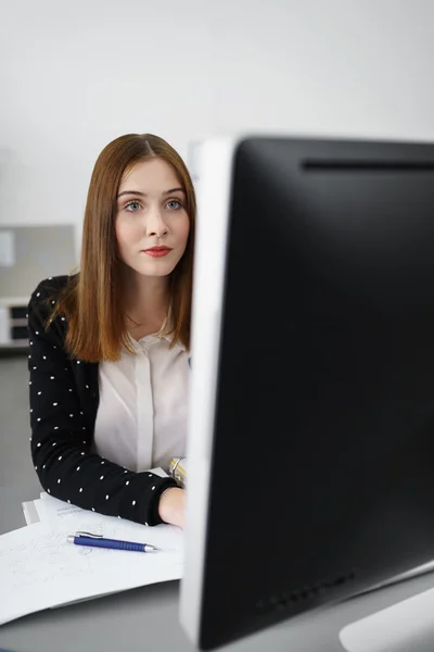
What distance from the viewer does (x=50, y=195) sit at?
3.58m

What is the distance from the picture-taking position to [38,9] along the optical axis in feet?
11.2

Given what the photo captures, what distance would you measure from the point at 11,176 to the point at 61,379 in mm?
2602

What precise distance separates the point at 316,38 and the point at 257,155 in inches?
146

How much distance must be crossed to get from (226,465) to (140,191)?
81 centimetres

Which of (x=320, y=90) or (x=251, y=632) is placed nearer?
(x=251, y=632)

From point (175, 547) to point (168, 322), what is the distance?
0.53 m

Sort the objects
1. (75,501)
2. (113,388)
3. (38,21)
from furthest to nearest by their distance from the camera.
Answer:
(38,21)
(113,388)
(75,501)

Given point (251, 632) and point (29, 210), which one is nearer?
point (251, 632)

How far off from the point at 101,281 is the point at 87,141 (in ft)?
8.52

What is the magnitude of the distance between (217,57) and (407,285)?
3511mm

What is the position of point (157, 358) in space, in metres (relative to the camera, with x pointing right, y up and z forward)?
(-0.11, -0.06, 1.28)

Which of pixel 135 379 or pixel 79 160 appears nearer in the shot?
pixel 135 379

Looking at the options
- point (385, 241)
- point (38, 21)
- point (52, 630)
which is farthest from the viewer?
point (38, 21)

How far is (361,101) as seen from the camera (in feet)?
12.9

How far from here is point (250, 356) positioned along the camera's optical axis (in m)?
0.44

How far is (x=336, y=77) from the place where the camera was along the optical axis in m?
3.85

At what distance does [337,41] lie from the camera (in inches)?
149

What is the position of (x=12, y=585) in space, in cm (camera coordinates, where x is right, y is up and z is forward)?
(-23, -29, 77)

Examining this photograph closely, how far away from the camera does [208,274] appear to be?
1.41 ft

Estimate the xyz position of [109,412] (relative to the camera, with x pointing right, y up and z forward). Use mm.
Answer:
(-196, -157, 1238)

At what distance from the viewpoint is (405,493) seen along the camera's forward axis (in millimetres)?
561

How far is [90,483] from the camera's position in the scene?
3.18 ft
